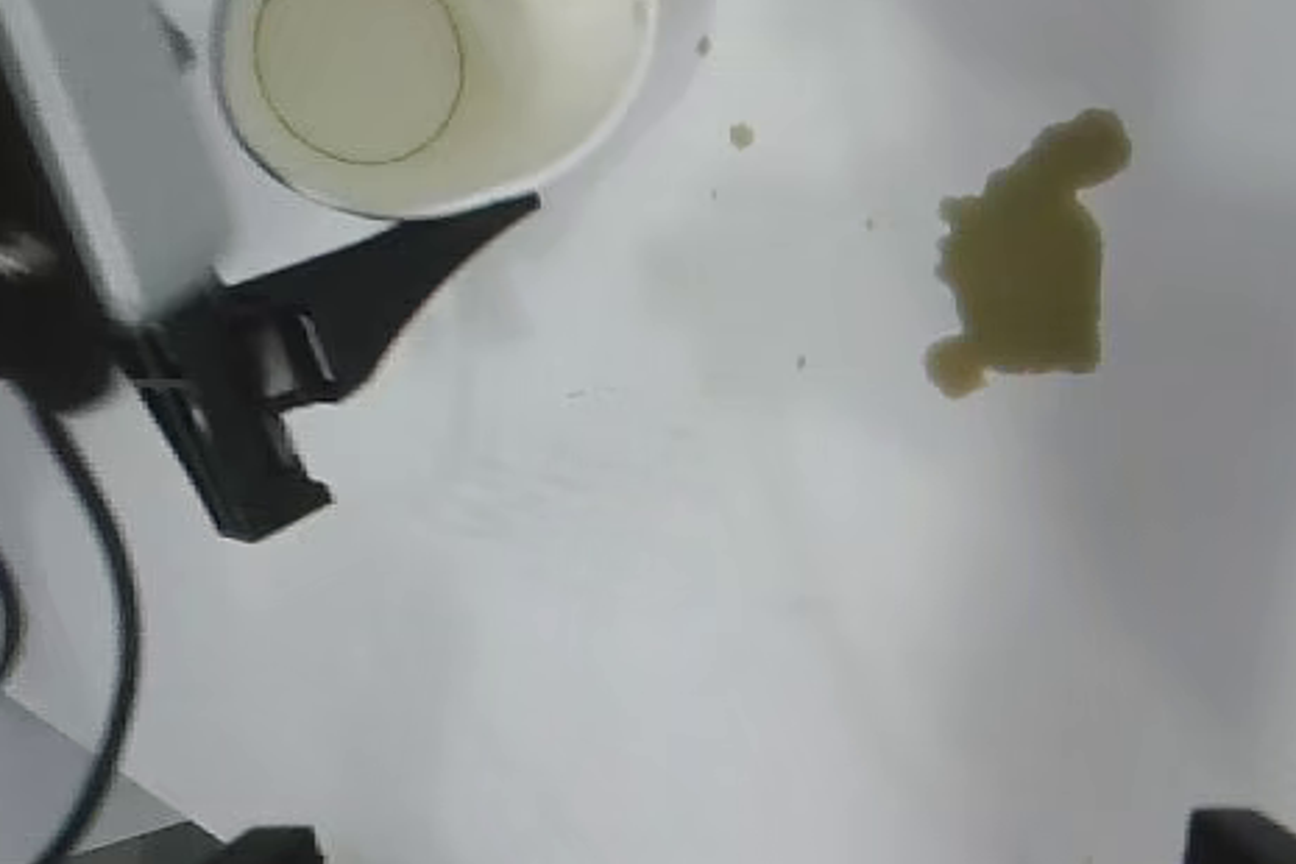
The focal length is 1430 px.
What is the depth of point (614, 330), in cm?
43.2
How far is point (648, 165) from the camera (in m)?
0.419
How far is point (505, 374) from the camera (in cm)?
46.4
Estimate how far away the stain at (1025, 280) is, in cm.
32.9
